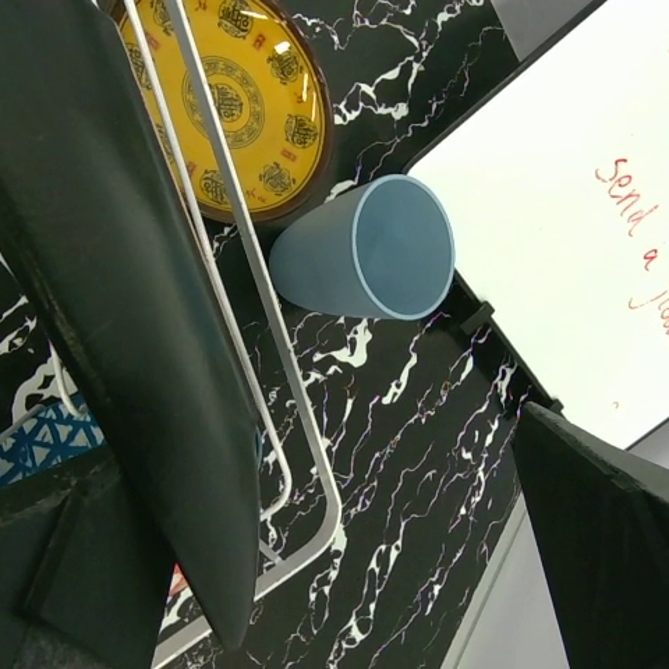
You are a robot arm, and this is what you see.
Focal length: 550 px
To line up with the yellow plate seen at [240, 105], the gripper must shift left.
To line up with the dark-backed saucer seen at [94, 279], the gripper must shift left.
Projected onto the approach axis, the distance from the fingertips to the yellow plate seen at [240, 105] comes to 25.3 centimetres.
